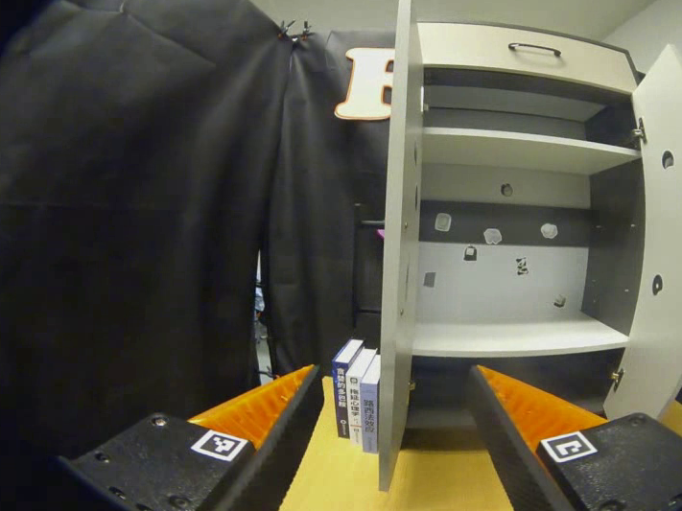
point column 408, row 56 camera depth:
9.9 inches
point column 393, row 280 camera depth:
10.6 inches
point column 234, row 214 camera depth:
28.9 inches
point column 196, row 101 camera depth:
21.1 inches
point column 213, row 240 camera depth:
26.3 inches
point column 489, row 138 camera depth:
18.8 inches
